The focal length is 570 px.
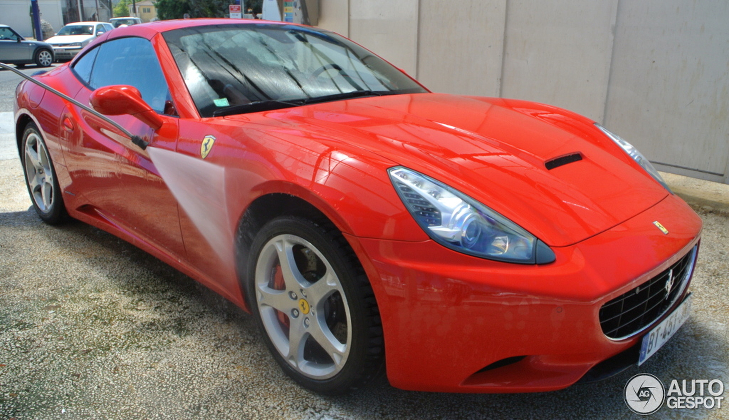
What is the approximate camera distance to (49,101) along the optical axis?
10.5 feet

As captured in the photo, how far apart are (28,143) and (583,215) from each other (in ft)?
11.0

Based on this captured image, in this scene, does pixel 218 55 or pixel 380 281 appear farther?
pixel 218 55

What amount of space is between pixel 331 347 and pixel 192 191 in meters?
0.85

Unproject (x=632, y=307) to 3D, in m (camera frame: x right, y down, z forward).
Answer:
(0.76, 0.28, 1.61)

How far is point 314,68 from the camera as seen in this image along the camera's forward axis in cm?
268

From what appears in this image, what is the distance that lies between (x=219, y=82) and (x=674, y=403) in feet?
6.74

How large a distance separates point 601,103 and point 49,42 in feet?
65.7

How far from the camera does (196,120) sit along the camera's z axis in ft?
7.25

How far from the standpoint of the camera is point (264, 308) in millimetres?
2027

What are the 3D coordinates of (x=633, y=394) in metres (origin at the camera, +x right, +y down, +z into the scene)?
(0.90, 0.62, 1.90)

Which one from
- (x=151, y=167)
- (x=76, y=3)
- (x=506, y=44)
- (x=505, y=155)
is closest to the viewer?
(x=505, y=155)

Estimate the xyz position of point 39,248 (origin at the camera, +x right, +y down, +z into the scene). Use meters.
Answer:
(-1.88, 0.22, 3.29)

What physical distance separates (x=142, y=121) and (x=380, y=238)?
1.31 meters

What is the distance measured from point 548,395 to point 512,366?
1.39 feet

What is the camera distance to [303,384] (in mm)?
1933

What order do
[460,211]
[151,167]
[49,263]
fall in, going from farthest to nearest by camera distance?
1. [49,263]
2. [151,167]
3. [460,211]

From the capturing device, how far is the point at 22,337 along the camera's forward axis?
2.33 meters

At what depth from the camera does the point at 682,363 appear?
2074mm

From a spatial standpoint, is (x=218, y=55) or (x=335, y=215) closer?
(x=335, y=215)

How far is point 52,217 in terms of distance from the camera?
355 centimetres

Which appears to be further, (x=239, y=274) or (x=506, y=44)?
(x=506, y=44)

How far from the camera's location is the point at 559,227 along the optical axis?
1.59m
